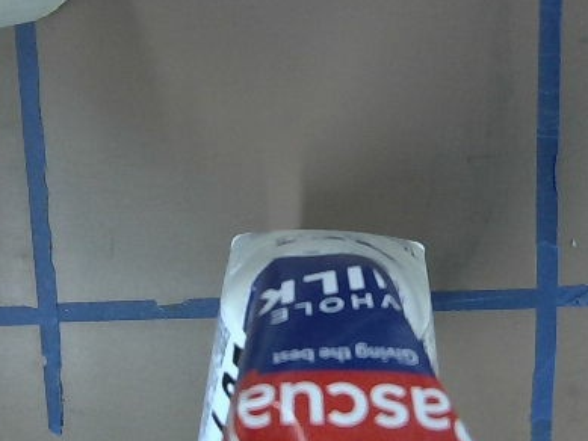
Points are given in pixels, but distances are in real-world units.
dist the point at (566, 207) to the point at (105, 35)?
Approximately 232 millimeters.
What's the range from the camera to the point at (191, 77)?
Approximately 334 millimeters.
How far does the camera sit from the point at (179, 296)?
Approximately 345 millimeters.
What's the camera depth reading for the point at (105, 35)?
Approximately 332 millimeters.
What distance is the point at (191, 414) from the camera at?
Approximately 351 millimeters.
